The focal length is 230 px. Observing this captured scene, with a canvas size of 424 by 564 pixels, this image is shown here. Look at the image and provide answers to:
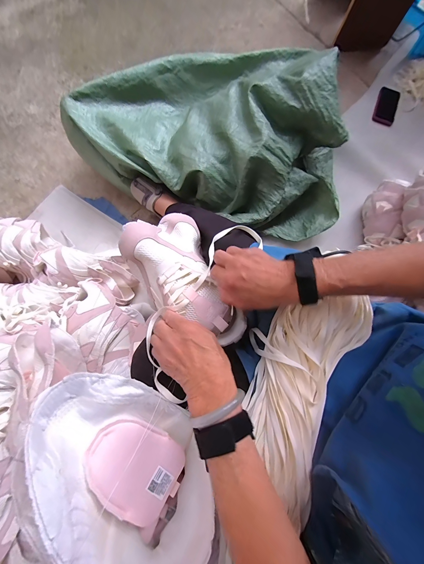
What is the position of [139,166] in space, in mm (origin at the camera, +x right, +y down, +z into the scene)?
(-211, -338, 675)

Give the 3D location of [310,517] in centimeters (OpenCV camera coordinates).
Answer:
(11.9, 28.6, 28.1)

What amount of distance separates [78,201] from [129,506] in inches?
33.27

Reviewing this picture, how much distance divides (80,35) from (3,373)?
1408 mm

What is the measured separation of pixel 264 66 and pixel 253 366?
937 millimetres

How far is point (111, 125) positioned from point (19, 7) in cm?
108.9

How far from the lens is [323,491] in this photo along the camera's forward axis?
0.267 metres

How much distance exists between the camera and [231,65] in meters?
0.736

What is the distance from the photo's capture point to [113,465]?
0.843ft

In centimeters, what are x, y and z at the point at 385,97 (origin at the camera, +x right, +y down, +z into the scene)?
(71.6, -76.3, 95.6)

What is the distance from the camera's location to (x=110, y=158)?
644 mm

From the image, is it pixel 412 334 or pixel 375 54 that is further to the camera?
pixel 375 54

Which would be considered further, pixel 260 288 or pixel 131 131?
pixel 131 131

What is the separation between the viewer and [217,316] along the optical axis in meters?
0.347

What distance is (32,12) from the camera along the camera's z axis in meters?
1.043

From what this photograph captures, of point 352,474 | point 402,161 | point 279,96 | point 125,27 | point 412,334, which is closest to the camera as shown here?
point 352,474

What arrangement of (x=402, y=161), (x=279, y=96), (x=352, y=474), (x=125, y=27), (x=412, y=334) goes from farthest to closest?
(x=125, y=27)
(x=402, y=161)
(x=279, y=96)
(x=412, y=334)
(x=352, y=474)

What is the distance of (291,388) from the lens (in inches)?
12.28

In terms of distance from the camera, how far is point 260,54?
743 millimetres

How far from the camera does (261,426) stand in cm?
31.1

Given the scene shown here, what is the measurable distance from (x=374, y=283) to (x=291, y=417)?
19.4 centimetres

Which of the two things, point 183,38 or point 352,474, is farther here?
point 183,38

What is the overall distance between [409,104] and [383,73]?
0.610 ft
